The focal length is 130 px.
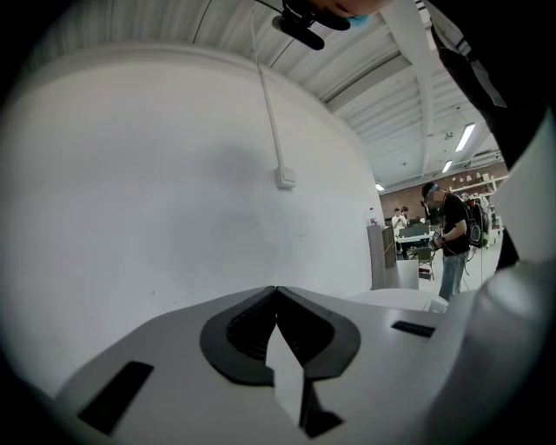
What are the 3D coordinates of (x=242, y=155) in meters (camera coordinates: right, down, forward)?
(-0.129, -0.263, 0.476)

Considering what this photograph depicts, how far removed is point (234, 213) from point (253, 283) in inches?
9.78

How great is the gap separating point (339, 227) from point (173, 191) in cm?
85.9

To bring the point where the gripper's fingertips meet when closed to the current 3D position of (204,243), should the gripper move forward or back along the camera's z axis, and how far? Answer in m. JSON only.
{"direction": "forward", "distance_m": 0.248}

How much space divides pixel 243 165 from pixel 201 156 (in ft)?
0.51

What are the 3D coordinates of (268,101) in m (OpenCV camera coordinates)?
(-0.045, -0.721, 0.619)

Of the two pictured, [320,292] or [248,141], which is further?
[320,292]

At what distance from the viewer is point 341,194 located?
0.89 meters

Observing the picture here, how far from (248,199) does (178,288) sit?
1.174ft

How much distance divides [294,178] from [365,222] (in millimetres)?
975

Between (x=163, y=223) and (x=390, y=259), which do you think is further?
(x=390, y=259)

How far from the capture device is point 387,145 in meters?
2.04

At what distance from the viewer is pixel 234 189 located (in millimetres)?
438

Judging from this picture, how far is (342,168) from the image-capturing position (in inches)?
39.47

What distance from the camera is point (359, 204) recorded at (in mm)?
1084

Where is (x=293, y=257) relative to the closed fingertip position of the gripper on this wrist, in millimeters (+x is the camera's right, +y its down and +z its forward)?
(66, 98, 430)

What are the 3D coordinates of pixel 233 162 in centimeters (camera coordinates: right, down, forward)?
(-15.6, -21.8, 44.9)

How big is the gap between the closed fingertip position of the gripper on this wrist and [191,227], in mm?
345

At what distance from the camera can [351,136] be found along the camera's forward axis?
147.6 cm

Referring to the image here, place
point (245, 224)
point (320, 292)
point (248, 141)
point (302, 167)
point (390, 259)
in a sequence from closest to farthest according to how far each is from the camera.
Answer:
point (245, 224), point (248, 141), point (320, 292), point (302, 167), point (390, 259)

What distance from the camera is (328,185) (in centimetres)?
80.4

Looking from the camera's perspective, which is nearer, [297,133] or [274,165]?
[274,165]

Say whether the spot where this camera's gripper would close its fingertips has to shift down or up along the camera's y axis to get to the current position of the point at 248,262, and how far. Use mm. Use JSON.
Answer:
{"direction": "down", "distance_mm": 82}

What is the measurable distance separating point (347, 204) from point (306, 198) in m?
0.49

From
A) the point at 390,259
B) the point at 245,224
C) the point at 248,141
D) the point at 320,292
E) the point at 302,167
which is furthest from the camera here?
the point at 390,259

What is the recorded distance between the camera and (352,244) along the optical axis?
0.88 meters

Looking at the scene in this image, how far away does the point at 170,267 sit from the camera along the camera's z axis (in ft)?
0.96
